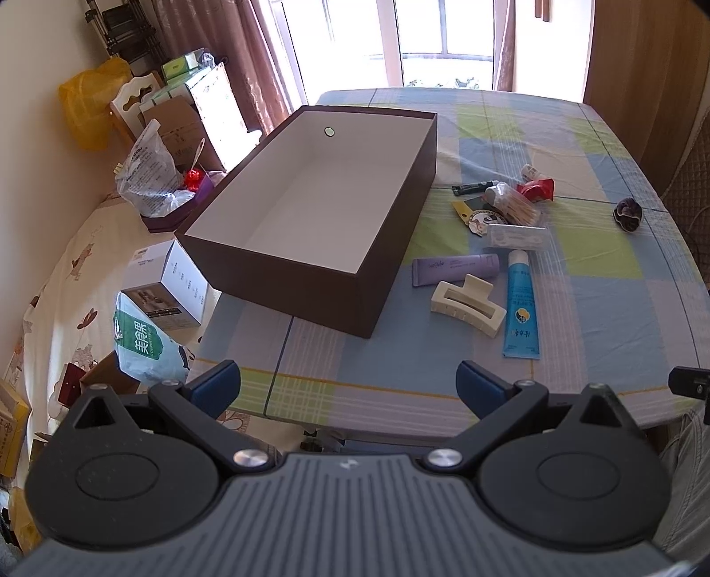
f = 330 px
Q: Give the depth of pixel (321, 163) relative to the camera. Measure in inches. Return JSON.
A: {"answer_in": 24.1}
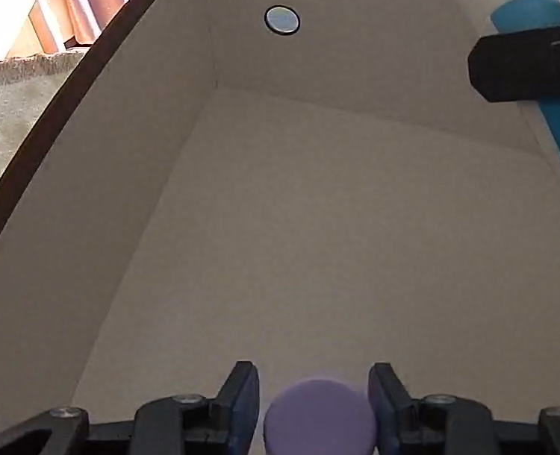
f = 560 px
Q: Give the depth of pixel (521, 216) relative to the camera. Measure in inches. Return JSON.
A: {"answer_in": 11.4}
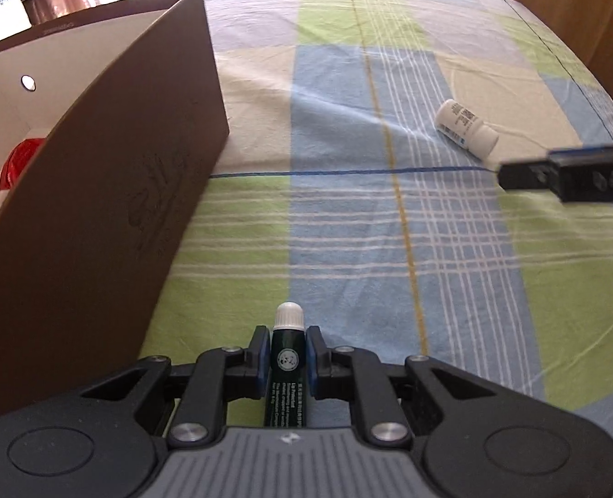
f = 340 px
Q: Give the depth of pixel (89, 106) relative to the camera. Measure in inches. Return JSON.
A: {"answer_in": 3.7}
